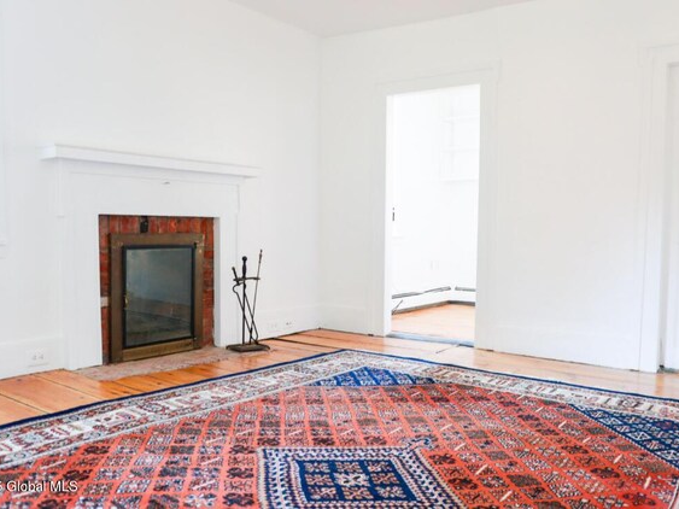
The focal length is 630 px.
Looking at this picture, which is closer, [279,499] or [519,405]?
[279,499]

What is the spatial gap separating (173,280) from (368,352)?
161cm

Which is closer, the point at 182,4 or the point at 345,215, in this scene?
the point at 182,4

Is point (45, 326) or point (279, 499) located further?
point (45, 326)

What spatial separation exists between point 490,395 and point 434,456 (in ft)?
3.65

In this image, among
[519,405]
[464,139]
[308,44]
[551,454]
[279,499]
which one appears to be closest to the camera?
[279,499]

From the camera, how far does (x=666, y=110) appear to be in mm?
4391

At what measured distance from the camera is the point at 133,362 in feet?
14.5

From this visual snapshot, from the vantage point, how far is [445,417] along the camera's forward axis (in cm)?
326

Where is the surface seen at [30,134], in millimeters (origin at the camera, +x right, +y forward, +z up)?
(-1954, 3976, 760)

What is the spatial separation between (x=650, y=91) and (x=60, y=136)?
4.06 metres

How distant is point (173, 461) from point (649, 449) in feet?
6.93

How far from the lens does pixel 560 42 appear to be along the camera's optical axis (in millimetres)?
4766

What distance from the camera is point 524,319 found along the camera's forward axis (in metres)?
4.99

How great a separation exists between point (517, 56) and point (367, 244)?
2.07 meters

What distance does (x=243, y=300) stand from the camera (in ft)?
17.3

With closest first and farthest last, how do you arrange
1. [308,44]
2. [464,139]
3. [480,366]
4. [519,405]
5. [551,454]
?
[551,454]
[519,405]
[480,366]
[308,44]
[464,139]

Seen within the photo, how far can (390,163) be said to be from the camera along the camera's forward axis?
19.0 feet

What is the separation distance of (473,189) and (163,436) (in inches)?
234

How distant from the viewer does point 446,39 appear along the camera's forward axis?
5326mm

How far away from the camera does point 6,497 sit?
89.1 inches

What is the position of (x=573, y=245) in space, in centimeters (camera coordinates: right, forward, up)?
(179, 477, 7)

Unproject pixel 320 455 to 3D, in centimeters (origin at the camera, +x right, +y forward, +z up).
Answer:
(-8, 271, -87)
